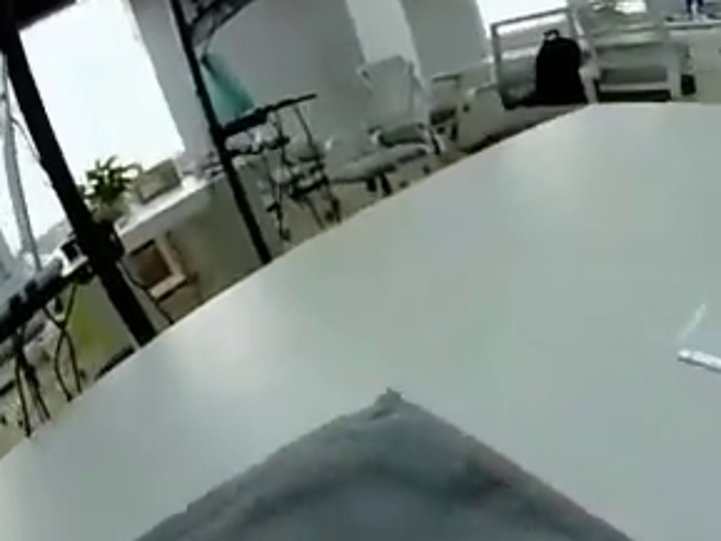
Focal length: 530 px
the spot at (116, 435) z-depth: 0.373 m
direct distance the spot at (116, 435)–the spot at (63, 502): 0.072 m
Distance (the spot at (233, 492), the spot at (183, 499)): 0.037 m
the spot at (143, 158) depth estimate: 4.186 m
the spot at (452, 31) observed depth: 4.142 m
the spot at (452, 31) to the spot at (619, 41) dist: 2.124 m
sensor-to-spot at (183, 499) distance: 0.264 m
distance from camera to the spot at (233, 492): 0.254 m
